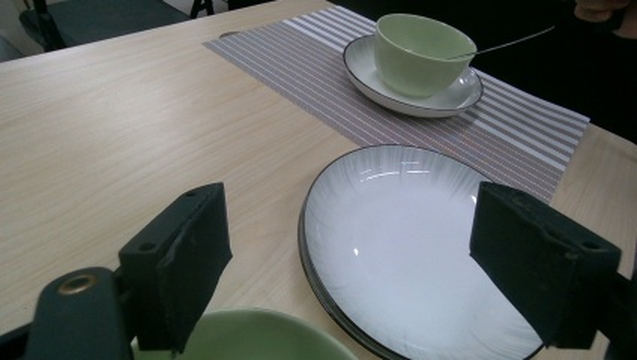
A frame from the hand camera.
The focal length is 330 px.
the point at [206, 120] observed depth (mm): 333
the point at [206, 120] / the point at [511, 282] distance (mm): 313
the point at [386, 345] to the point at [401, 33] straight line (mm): 378
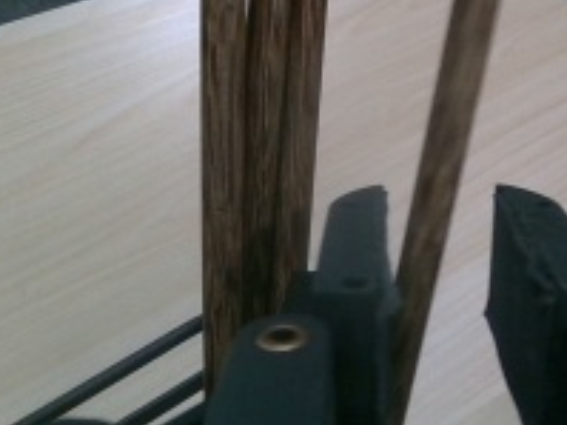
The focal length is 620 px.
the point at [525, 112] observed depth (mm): 350
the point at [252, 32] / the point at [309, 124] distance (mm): 15
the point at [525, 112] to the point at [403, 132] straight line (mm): 78
